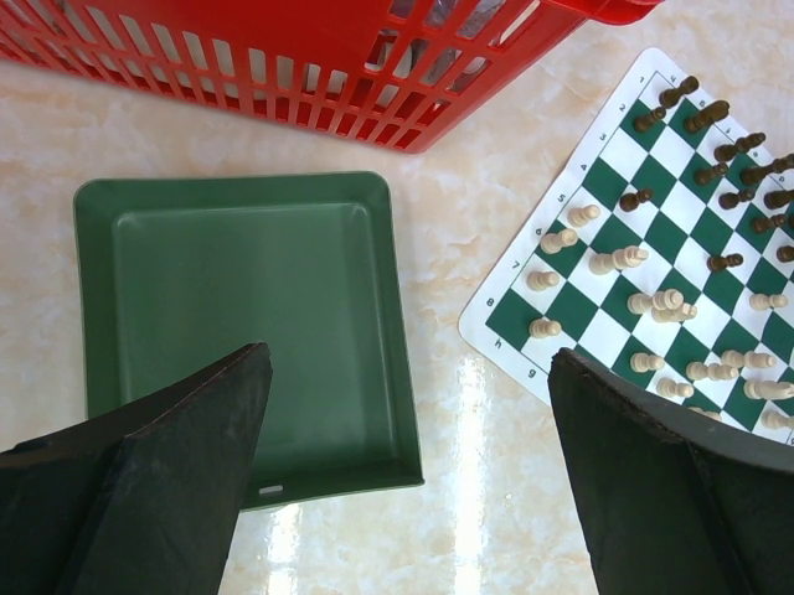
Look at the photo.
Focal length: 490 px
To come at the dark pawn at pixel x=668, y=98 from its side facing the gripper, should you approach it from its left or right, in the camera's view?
Left.

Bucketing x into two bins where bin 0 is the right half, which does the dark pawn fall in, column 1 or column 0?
Column 0.

